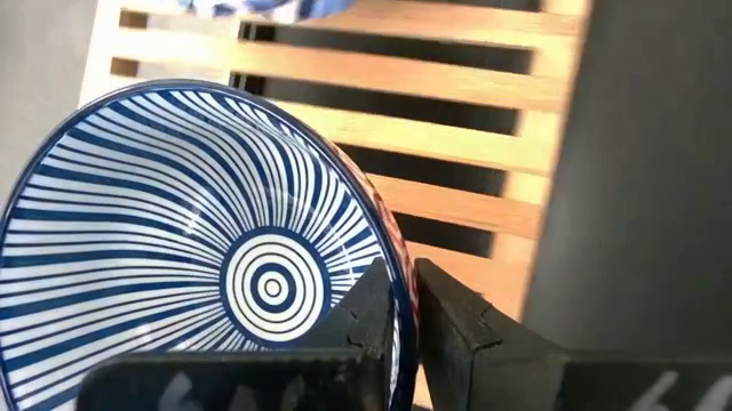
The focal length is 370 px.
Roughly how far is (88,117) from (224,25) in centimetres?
10.3

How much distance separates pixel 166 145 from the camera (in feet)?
0.40

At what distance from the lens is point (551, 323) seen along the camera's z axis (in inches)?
6.21

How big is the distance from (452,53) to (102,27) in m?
0.19

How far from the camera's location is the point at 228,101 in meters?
0.10

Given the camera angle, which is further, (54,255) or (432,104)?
(432,104)

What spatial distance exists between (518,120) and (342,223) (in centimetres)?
9.3

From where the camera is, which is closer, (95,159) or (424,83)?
(95,159)

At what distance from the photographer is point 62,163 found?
118 mm

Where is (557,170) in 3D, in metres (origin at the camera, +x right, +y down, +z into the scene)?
(0.080, -0.016, 0.156)

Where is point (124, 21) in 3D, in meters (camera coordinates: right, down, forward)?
(-0.137, -0.105, 0.204)

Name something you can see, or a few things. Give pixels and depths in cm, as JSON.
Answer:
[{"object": "striped bowl", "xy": [217, 263], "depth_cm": 13.9}]

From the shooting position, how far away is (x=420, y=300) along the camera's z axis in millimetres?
95

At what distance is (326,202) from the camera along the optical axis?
0.12m

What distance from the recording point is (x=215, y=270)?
0.458 ft

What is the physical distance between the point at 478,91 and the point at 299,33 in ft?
0.31

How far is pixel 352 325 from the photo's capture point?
0.07 m
